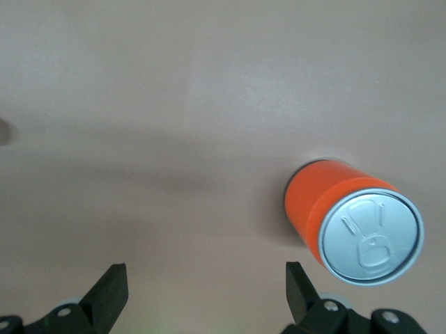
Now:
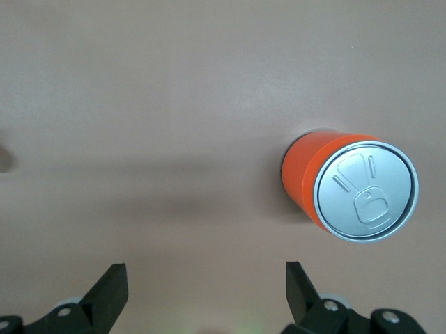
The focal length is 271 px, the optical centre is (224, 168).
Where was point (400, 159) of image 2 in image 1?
[411, 212]
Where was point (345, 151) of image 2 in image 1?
[359, 195]
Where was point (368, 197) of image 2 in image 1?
[373, 243]
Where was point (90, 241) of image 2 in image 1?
[80, 232]
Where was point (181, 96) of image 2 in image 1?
[197, 102]
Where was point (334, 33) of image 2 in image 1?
[363, 65]
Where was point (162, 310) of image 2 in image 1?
[142, 310]
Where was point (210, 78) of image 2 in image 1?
[229, 88]
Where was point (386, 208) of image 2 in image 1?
[387, 256]
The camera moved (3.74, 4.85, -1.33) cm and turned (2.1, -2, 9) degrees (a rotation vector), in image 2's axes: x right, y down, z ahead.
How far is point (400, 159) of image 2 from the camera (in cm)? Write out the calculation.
In image 1: (411, 212)
Lens distortion: small
With the camera's turn undone = (411, 212) rotated by (-2.1, 2, -9) degrees = (432, 192)
Disparity in y = 192 − 159 = 33 px
Pixels from centre = 192 − 168 = 24 px
Depth = (focal length × move down − pixels from centre × move ahead) / disparity = (271 × 4.85 − 24 × (-1.33)) / 33 = (1314.35 − (-31.92)) / 33 = 1346.27 / 33 = 40.8 cm
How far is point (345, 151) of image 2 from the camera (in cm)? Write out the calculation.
In image 1: (359, 195)
Lens distortion: small
With the camera's turn undone = (359, 195) rotated by (-2.1, 2, -9) degrees = (375, 183)
Disparity in y = 183 − 151 = 32 px
Pixels from centre = 183 − 168 = 15 px
Depth = (focal length × move down − pixels from centre × move ahead) / disparity = (271 × 4.85 − 15 × (-1.33)) / 32 = (1314.35 − (-19.95)) / 32 = 1334.3 / 32 = 41.7 cm
